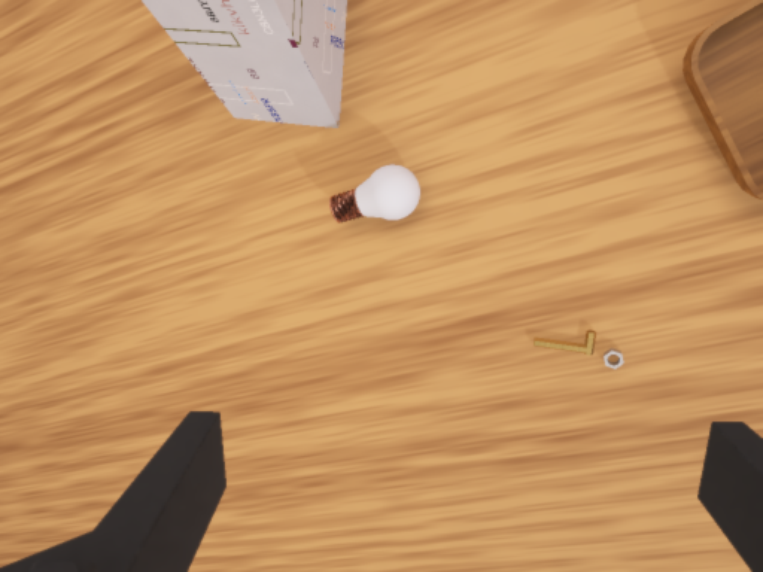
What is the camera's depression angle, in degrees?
68 deg.
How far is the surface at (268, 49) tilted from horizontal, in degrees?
59 deg.
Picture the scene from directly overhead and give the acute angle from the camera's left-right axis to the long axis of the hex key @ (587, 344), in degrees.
2 deg.
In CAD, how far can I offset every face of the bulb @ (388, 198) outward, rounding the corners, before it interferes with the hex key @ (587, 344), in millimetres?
101 mm.
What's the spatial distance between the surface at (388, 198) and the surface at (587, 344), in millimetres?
138 mm.
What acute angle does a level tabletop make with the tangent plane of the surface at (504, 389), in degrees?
0 deg.
